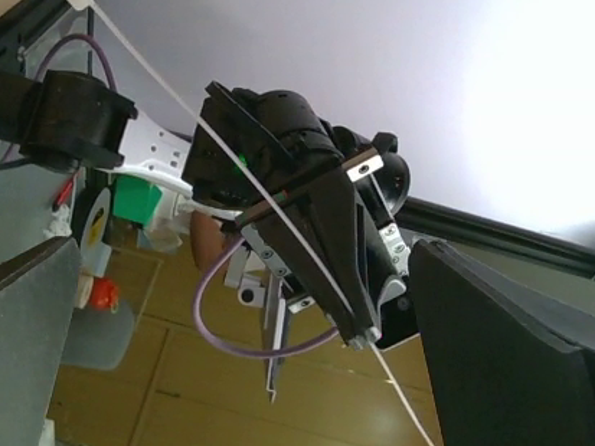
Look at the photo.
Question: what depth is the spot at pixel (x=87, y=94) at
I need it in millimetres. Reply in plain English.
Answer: Looking through the camera, the spot at pixel (x=87, y=94) is about 466 millimetres away.

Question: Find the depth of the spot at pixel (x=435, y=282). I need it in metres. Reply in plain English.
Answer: In camera coordinates, the spot at pixel (x=435, y=282) has a depth of 0.129 metres.

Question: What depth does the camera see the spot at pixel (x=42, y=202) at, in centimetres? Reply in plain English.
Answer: Along the camera's viewing axis, the spot at pixel (x=42, y=202) is 78.3 centimetres out.

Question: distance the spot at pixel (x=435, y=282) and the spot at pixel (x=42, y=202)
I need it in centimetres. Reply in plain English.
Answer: In the real scene, the spot at pixel (x=435, y=282) and the spot at pixel (x=42, y=202) are separated by 76.8 centimetres, point to point.

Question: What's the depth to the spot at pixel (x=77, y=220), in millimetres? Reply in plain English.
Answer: In camera coordinates, the spot at pixel (x=77, y=220) has a depth of 924 millimetres.

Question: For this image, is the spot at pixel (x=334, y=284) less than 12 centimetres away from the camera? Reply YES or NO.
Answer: NO

